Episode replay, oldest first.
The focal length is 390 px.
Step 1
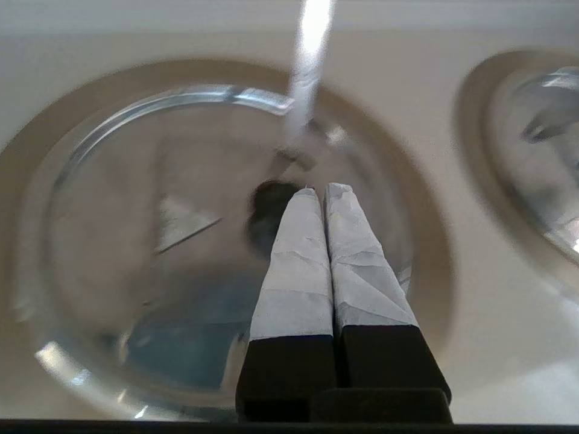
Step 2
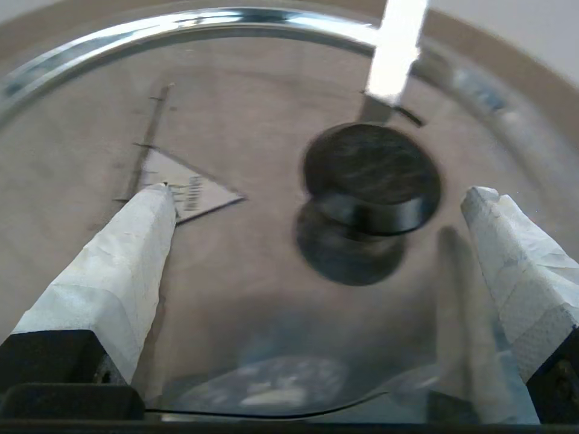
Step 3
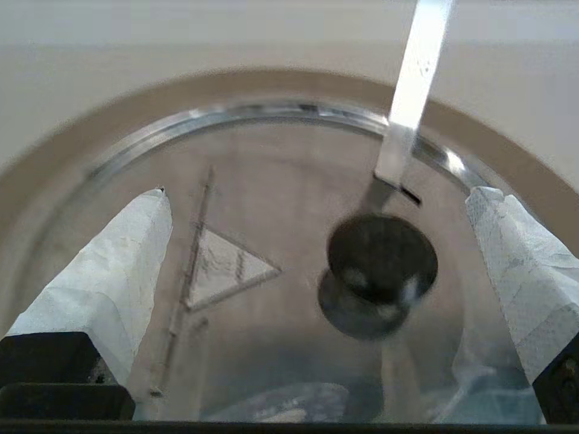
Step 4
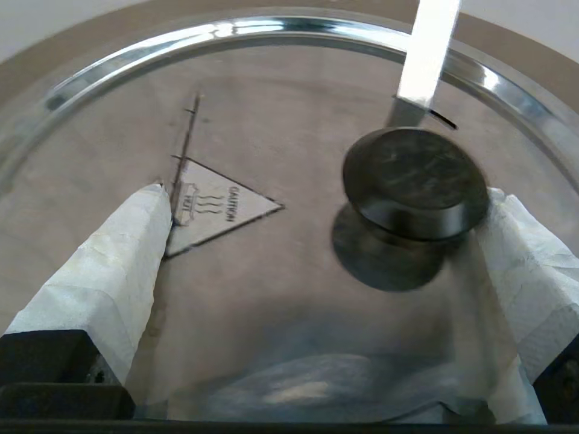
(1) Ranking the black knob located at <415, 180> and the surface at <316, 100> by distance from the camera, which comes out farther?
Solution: the surface at <316, 100>
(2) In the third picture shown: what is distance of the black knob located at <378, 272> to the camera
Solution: 149 millimeters
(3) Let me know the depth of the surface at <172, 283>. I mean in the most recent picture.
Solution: 120 millimeters
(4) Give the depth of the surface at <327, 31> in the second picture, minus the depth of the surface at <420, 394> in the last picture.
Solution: 89 millimeters
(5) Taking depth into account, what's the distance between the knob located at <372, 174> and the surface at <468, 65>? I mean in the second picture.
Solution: 109 millimeters
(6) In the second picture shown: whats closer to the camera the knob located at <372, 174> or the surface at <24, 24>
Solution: the knob located at <372, 174>
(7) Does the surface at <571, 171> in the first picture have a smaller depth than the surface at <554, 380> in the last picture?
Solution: no
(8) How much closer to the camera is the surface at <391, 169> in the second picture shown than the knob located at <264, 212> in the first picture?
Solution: 137 millimeters
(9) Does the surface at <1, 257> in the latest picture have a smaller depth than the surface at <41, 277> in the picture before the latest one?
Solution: yes
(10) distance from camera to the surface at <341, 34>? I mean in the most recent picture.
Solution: 198 millimeters
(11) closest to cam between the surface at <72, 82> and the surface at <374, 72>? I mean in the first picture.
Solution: the surface at <72, 82>
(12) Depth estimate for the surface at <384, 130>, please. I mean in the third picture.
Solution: 235 millimeters
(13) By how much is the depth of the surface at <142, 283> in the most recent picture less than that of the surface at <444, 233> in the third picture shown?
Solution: 92 millimeters
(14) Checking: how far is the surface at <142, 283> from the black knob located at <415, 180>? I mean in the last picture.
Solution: 81 millimeters
